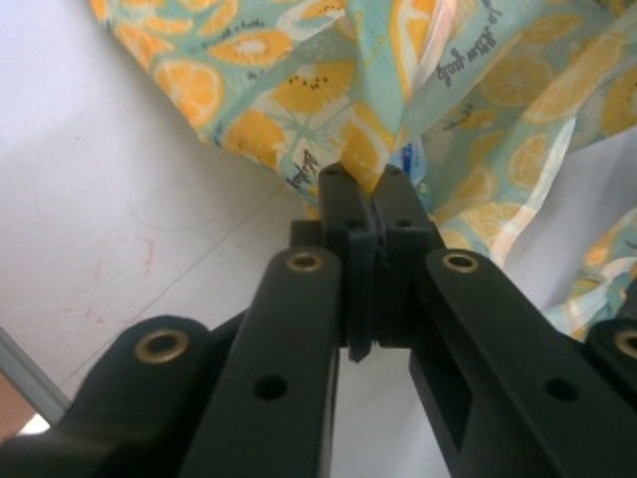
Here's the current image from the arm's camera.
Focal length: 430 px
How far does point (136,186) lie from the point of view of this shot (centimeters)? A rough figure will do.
23 cm.

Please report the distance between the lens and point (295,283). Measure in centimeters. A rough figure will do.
8 cm.

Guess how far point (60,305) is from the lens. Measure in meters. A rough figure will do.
0.20 m.

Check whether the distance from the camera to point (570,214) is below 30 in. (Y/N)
Y.

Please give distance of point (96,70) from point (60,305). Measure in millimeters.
147 mm.

